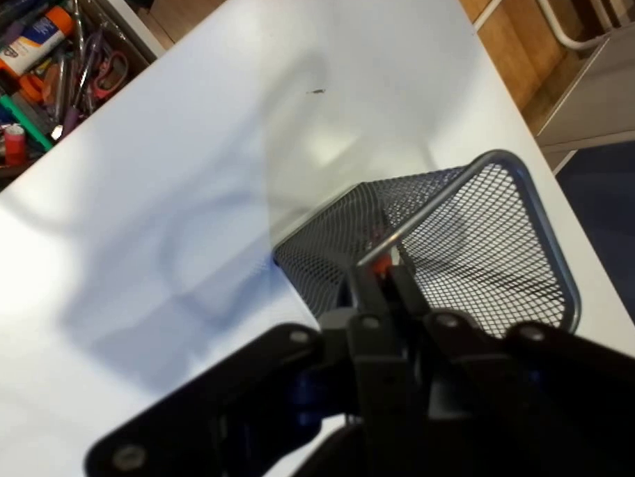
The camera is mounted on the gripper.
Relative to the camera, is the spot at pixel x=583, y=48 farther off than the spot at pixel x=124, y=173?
Yep.
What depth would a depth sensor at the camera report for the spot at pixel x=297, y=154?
Roughly 28.3 centimetres.
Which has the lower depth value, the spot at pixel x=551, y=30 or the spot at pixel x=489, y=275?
The spot at pixel x=489, y=275.
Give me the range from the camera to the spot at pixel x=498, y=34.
Roughly 127.7 centimetres.
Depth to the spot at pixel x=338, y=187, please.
Roughly 29.5 centimetres.
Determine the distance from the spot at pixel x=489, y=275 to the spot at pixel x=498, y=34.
Roughly 118.6 centimetres.
